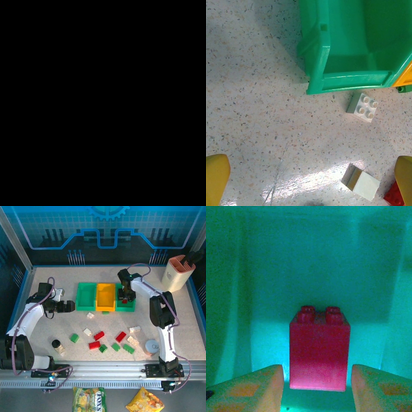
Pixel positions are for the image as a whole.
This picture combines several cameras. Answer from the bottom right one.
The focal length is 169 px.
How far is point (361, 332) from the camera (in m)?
0.12
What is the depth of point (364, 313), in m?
0.12
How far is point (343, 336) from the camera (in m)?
0.09
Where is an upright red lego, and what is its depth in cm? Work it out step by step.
Position in the image: (320, 350)
Endpoints: (290, 347), (348, 349)
Size in pixels = √((348 − 290)² + (349 − 347)²) = 58 px
Actual size ≈ 3.1 cm
Distance = focal length × actual size / size in pixels = 169 × 3.1 / 58 = 9.0 cm
